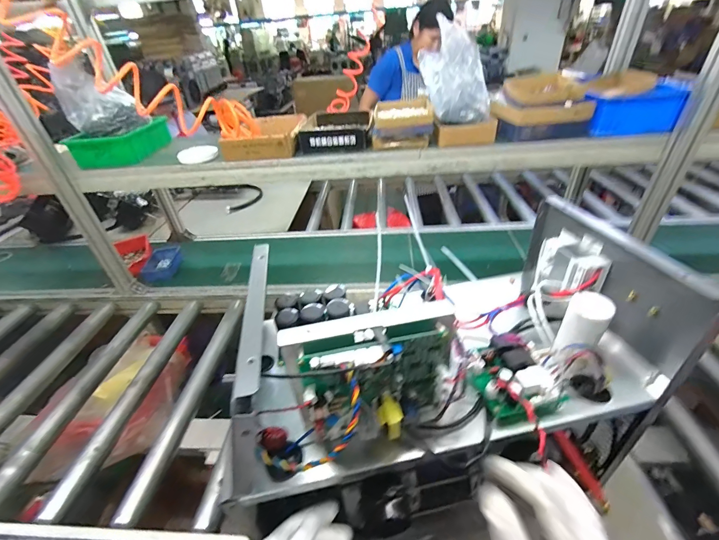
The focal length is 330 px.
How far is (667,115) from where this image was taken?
705 millimetres

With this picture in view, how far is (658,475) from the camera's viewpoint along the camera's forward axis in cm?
80.9

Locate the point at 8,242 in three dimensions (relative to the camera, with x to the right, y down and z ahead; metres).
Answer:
(-1.641, -0.127, 1.546)

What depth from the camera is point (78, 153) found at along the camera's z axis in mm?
844

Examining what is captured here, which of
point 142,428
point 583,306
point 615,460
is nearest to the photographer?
point 583,306

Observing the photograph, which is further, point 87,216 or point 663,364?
point 87,216

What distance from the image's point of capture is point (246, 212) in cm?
165.2

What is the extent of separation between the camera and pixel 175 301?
3.719 ft

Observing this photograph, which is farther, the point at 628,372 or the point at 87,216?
the point at 87,216

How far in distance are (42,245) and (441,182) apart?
1.90m

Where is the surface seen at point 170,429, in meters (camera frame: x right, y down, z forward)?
(-0.413, 0.348, 0.720)

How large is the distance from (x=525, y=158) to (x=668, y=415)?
62.5 centimetres

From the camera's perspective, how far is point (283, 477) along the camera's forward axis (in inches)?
13.82

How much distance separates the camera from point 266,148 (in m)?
0.81

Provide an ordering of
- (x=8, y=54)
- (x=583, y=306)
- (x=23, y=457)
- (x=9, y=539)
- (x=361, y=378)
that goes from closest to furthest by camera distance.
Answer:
1. (x=361, y=378)
2. (x=583, y=306)
3. (x=9, y=539)
4. (x=23, y=457)
5. (x=8, y=54)

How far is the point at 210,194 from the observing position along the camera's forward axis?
1.81 m

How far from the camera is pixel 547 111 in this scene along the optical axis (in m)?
0.72

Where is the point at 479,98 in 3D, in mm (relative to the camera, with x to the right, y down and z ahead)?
(283, -406, 783)

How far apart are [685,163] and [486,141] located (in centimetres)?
43.0

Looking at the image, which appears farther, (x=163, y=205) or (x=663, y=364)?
(x=163, y=205)

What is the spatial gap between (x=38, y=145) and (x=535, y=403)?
3.817 feet

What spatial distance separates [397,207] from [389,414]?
179.8 cm

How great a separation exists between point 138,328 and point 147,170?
489 millimetres
